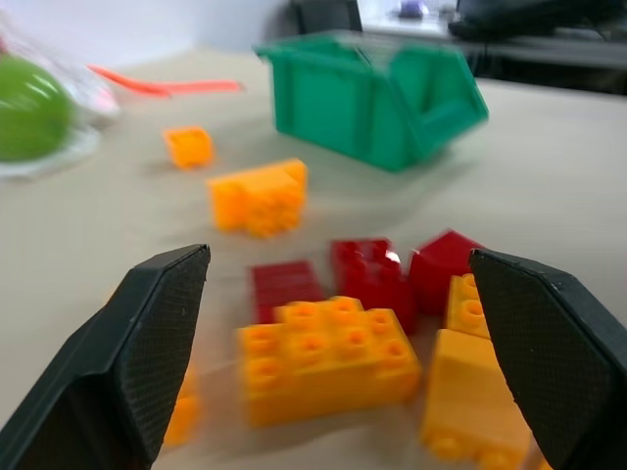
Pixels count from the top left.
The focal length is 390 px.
**In this picture, how far from the camera is the point at (22,165), in millimetres? Answer in JSON.**
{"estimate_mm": 287}

**What's the z-distance of the point at (500,281) from the camera, in millimetres? Answer in JSON.**
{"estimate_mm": 88}

**Please report the distance between the lens and the point at (148,91). (in millimetres) Answer in JSON.**
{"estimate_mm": 472}

**What's the z-distance of the point at (206,442) from the camera, in millimetres? Answer in JSON.**
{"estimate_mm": 127}

